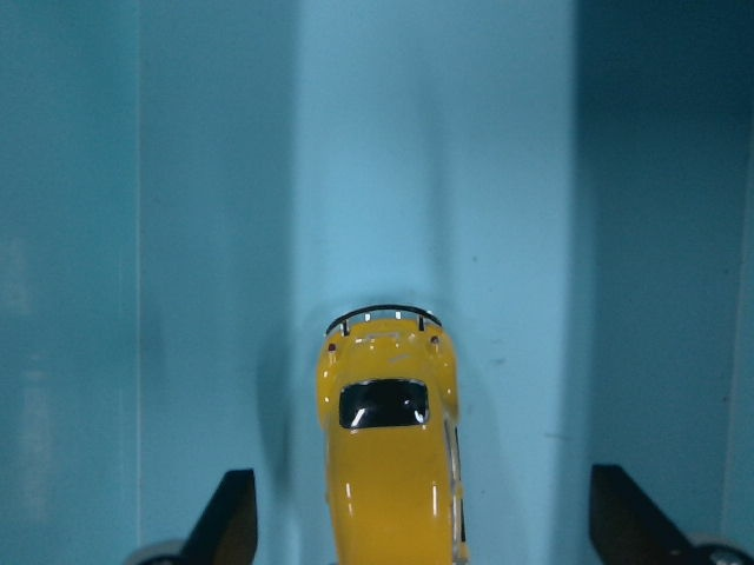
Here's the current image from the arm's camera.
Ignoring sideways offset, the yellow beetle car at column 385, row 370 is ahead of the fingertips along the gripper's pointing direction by 13 mm.
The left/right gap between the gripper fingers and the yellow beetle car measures 10 mm to the left.
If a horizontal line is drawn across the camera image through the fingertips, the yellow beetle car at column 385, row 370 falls above it.
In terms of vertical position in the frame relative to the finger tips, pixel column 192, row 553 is further down.
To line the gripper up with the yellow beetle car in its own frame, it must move 31 mm up.
